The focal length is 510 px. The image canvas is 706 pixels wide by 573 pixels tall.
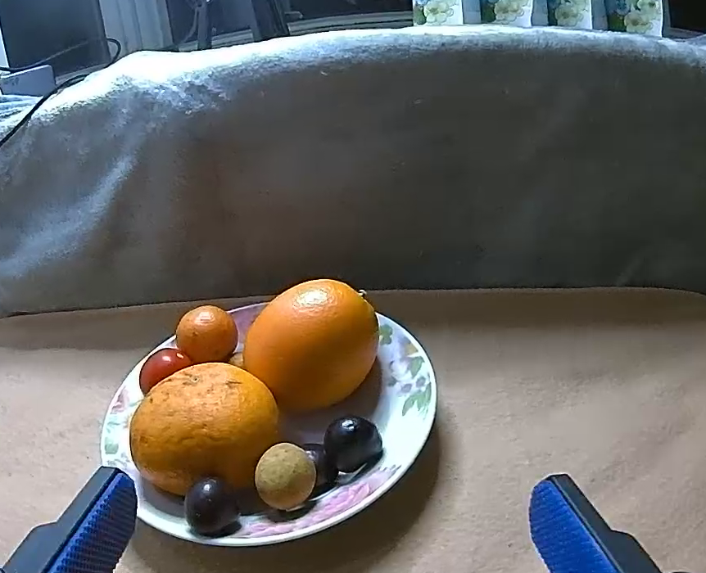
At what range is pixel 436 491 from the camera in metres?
0.222

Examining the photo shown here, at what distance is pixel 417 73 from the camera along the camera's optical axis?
0.893ft

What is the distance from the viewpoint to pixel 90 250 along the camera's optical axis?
32.8 centimetres

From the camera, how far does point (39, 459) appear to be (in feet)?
0.849

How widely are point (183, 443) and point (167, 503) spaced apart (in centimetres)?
3.8

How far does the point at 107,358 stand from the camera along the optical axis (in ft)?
1.123

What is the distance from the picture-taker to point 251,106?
28.7 centimetres

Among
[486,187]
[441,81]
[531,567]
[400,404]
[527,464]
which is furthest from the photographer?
[486,187]

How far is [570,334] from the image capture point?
30.0 cm

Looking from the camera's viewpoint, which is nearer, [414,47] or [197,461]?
[197,461]

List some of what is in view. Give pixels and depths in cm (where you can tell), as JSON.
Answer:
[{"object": "small tangerine", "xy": [207, 333], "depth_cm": 27.8}, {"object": "floral plate", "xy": [420, 393], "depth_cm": 24.6}, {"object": "longan", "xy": [285, 475], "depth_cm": 19.6}, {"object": "cherry tomato", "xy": [162, 366]}, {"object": "rough-skinned orange", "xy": [203, 426], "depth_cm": 20.0}, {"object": "gray blanket", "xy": [367, 164], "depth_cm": 30.1}]

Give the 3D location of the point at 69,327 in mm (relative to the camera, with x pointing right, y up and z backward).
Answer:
(-237, -30, -374)

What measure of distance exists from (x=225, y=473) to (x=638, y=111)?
0.993ft

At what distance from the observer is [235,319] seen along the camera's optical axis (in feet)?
1.062

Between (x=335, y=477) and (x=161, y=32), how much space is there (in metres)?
1.094

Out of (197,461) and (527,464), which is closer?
(197,461)

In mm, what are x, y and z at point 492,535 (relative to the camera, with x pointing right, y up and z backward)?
(63, -108, -197)

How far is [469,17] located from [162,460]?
424mm
